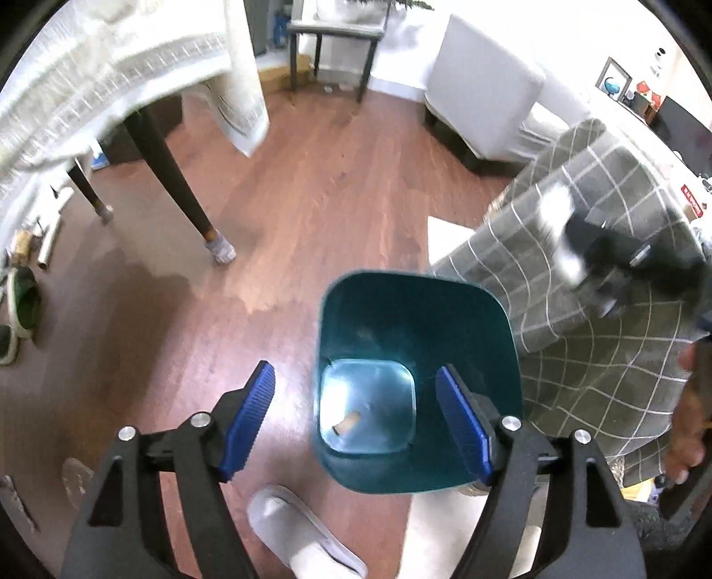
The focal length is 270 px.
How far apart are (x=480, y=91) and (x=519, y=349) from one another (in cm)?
95.2

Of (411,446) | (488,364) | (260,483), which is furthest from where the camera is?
(411,446)

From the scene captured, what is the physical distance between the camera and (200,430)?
0.066 m

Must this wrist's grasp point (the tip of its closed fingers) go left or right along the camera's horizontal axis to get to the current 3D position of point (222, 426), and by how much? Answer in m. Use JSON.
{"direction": "left", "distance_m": 0.041}

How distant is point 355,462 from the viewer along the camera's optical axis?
0.395 meters

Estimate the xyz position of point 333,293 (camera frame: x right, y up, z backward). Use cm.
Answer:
(-2.1, 0.1, -28.1)

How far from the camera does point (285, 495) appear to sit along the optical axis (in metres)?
0.380

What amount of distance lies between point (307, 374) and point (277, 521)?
296mm

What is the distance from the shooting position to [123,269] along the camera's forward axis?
20.93 inches

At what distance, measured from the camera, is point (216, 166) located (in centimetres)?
75.8

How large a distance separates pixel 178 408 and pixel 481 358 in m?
0.538

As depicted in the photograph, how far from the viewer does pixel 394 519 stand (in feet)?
1.252

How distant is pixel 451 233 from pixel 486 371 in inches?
20.89

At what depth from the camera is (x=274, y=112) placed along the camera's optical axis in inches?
39.24

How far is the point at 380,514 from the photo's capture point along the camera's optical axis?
38.5cm

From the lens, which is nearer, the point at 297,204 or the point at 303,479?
the point at 303,479

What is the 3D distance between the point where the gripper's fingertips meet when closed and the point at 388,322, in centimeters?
27.6

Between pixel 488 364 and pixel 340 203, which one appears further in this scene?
pixel 340 203

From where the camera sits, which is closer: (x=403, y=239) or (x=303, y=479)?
(x=303, y=479)

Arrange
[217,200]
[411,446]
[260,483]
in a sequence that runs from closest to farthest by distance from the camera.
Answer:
1. [260,483]
2. [411,446]
3. [217,200]

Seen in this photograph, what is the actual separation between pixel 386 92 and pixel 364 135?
2.241 feet

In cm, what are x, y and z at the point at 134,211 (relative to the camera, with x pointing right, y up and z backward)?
(-69.0, 26.2, -62.5)

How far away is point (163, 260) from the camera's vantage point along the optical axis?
0.565 metres

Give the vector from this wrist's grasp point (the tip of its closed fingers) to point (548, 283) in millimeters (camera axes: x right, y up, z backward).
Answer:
(213, 47, -115)

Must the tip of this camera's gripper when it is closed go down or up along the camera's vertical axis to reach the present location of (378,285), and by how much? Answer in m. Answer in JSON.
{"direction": "up", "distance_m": 0.045}

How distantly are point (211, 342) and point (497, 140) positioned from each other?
107.6 centimetres

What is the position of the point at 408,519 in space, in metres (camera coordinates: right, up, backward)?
(0.104, -0.429, -0.382)
